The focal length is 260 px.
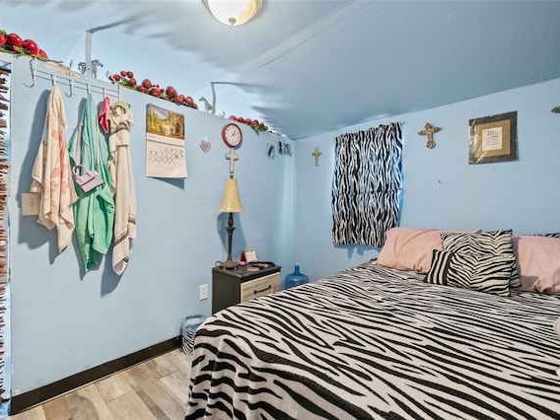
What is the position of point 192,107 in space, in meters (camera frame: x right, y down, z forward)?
(-0.75, -0.88, 2.23)

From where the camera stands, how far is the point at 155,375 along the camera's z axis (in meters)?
1.79

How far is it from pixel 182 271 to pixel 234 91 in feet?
5.50

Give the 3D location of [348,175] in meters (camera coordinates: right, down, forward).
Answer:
(0.74, -0.38, 2.85)

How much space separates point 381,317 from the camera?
113 centimetres

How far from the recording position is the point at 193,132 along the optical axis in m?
2.24

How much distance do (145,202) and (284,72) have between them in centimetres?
145

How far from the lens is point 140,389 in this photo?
163 cm

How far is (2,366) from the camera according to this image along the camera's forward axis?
146cm

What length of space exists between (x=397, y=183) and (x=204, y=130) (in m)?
1.88

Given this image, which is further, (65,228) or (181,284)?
(181,284)

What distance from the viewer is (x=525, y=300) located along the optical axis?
1429 millimetres

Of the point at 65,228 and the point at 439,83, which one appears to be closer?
the point at 65,228

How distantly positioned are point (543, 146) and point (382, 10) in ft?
5.19

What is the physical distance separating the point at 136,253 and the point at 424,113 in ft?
9.00

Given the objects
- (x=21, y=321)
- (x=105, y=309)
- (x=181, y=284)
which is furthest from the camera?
(x=181, y=284)

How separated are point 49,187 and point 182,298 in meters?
1.25

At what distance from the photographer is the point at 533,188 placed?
1.98 m

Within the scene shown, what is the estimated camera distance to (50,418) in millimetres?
1391

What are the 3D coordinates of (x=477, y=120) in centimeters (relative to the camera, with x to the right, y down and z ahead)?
(162, -73, 220)

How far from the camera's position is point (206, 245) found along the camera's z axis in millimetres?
2361

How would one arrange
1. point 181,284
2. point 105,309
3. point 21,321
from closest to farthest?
point 21,321, point 105,309, point 181,284

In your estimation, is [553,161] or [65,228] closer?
[65,228]
